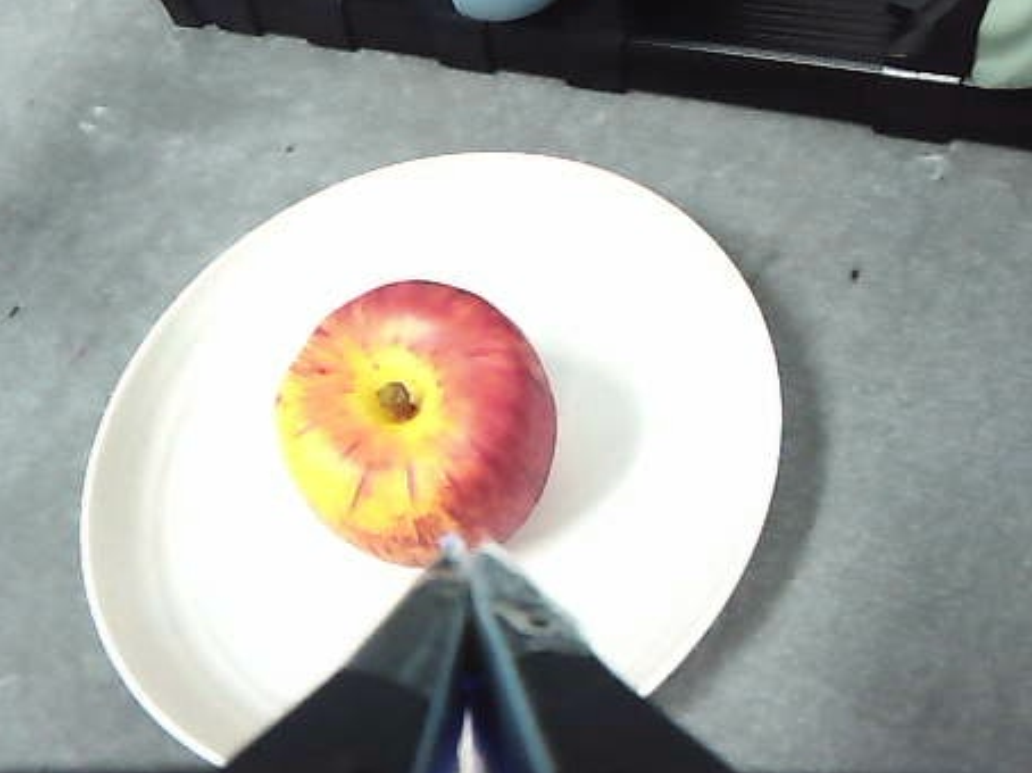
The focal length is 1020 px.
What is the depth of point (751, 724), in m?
0.25
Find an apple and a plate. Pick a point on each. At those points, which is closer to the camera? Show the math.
Apple: at (414, 401), depth ≈ 24.7 cm
Plate: at (228, 601), depth ≈ 29.2 cm
Comparison: 24.7 < 29.2
Answer: apple
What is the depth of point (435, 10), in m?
0.39
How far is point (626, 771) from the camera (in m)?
0.08
